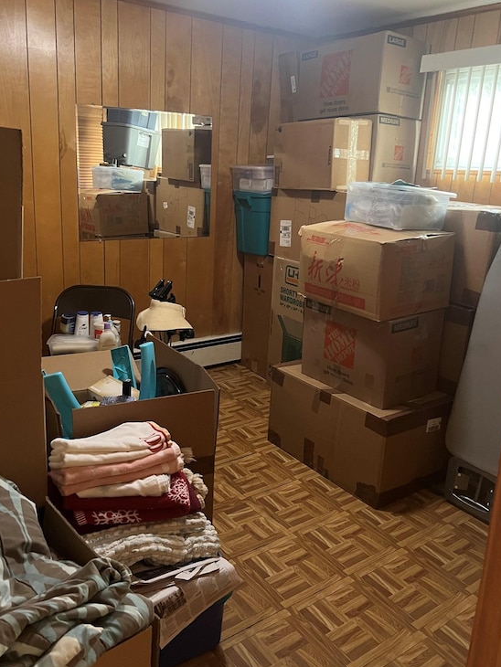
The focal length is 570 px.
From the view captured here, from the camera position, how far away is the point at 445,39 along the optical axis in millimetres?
3055

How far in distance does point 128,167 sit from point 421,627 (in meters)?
2.63

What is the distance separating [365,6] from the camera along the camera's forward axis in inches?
118

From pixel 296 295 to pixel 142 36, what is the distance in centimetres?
170

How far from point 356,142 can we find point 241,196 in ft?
2.78

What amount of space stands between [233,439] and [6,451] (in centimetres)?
176

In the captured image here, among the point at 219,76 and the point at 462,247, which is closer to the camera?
the point at 462,247

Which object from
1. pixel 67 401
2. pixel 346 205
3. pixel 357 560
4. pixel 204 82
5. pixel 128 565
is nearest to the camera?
pixel 128 565

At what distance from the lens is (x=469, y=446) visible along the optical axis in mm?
2351

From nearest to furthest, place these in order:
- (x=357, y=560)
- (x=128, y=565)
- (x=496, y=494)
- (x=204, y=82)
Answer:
(x=496, y=494) < (x=128, y=565) < (x=357, y=560) < (x=204, y=82)

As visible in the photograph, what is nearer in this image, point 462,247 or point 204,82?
point 462,247

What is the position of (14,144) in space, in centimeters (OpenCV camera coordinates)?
(-51, -41, 121)

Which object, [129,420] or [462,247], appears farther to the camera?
[462,247]

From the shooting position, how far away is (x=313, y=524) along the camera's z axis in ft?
7.56

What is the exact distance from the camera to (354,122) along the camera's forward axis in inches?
119

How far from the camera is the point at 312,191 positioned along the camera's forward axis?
127 inches

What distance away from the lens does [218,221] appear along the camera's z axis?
12.2ft

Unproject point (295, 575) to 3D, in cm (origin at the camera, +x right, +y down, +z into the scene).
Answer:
(16, 85, 202)

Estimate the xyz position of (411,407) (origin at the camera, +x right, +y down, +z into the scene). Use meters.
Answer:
(0.69, 0.31, 2.45)

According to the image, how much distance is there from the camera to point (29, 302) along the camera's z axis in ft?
4.02

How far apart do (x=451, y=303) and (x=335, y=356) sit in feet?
1.81

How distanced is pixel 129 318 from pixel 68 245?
0.54 meters

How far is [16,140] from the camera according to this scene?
121cm
